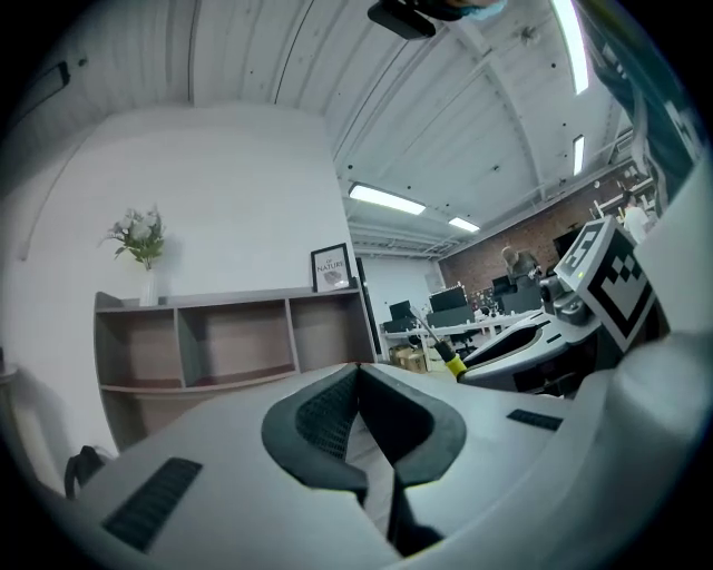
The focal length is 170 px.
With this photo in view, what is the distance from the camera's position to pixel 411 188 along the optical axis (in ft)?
7.734

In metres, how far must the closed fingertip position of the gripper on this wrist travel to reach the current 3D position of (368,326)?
0.487

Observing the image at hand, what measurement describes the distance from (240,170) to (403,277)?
431.2 centimetres

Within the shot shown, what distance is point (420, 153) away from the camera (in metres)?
1.721

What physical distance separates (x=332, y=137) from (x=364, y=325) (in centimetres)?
186.5

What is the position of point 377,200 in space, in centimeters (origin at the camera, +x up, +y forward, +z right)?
(98.0, 186.7, 25.7)

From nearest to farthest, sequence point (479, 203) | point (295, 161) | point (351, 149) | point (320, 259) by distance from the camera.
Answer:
point (320, 259) → point (295, 161) → point (351, 149) → point (479, 203)

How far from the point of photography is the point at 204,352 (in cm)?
41.2

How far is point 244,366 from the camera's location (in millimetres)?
463

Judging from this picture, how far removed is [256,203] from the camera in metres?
0.637

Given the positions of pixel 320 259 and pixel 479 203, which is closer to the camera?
pixel 320 259

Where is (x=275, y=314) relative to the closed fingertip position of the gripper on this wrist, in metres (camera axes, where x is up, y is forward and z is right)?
(-0.059, 0.455, -0.294)

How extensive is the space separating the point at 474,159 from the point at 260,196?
2854 mm

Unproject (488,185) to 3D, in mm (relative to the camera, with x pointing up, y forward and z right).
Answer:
(1836, 2389, 2487)

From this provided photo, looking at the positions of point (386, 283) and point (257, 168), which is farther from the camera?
point (386, 283)

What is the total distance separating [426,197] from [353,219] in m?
1.337

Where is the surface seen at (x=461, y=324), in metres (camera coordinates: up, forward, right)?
(-0.597, 2.149, 1.530)

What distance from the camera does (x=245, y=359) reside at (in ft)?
1.551

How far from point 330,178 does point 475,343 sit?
4.338 metres

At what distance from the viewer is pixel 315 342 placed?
605 mm

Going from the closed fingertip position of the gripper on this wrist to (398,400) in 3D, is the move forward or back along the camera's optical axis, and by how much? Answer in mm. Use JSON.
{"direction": "back", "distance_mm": 45}

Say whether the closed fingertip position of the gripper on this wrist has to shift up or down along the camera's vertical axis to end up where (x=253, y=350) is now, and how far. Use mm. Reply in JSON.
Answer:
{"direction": "down", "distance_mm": 173}

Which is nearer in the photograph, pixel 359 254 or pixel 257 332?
pixel 257 332

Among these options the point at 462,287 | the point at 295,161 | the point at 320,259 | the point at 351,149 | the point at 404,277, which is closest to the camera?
the point at 320,259

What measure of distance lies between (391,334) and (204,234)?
3.494 m

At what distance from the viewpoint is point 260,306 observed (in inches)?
19.74

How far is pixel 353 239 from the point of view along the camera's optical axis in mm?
3644
